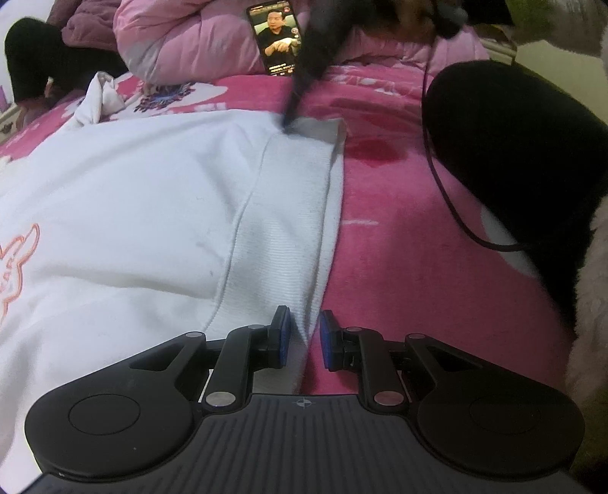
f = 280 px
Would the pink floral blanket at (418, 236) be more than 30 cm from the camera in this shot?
no

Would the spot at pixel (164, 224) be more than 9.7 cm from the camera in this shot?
yes

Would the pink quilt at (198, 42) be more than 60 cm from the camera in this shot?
no

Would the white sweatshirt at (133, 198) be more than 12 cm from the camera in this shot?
yes

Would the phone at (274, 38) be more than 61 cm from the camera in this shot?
no

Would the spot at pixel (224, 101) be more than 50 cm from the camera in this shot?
no

